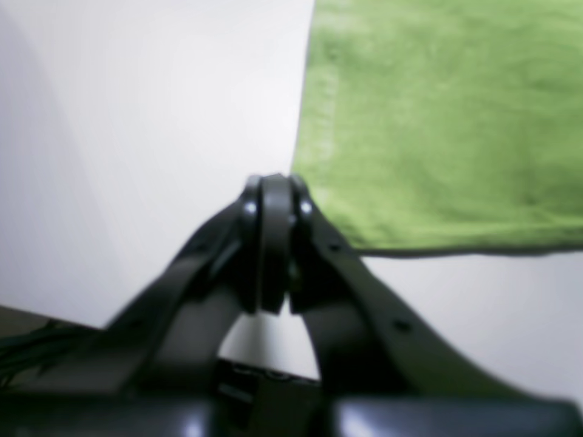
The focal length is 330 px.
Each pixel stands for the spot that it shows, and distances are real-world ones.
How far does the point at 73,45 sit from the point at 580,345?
318 millimetres

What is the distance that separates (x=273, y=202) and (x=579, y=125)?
6.13 inches

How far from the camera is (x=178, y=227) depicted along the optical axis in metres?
0.171

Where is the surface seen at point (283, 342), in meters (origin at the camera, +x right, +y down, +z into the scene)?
(-0.004, 0.058, 0.153)

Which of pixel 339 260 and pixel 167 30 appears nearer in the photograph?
pixel 339 260

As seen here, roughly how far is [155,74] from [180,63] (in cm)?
1.7

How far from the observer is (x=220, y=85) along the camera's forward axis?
187 millimetres

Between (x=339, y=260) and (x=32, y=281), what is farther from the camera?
(x=32, y=281)

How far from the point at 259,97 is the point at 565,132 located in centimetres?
14.8

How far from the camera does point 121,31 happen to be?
20.6 cm

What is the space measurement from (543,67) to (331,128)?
0.106 metres

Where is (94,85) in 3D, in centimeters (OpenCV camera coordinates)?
(-12.4, -8.4, 19.9)

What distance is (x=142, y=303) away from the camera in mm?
65

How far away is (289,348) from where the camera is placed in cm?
15.2

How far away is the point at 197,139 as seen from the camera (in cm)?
18.1

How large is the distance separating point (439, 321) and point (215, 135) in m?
0.143

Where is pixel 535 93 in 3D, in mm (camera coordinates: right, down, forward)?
(117, -60, 166)

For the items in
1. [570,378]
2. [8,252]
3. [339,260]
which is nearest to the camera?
[339,260]

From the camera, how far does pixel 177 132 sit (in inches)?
7.23

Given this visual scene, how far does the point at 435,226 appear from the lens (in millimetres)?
155

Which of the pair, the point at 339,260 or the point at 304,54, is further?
the point at 304,54

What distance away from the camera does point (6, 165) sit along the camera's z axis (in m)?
0.194

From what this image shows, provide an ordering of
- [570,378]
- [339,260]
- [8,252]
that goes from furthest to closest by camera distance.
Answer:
[8,252]
[570,378]
[339,260]
